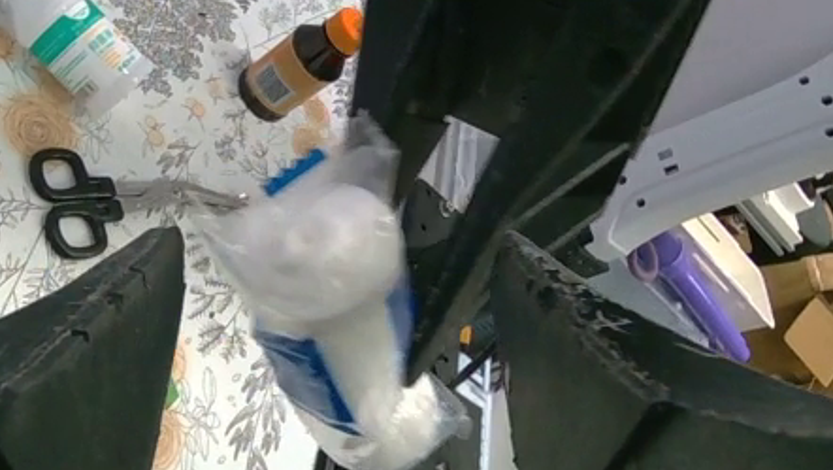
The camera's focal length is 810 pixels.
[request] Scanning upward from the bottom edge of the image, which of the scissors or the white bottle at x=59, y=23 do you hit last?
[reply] the white bottle
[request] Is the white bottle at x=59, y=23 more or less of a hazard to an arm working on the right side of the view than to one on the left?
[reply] less
